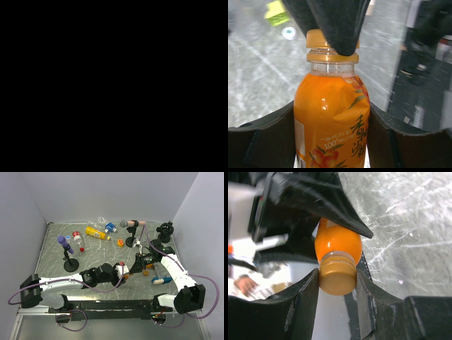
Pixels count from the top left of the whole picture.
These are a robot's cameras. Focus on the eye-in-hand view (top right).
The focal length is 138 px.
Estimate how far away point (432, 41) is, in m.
0.297
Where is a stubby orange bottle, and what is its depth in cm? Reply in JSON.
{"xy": [331, 111], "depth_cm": 8.7}
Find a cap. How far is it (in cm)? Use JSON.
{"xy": [317, 44], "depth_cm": 9.1}
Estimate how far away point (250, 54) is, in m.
0.340
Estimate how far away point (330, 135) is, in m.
0.088
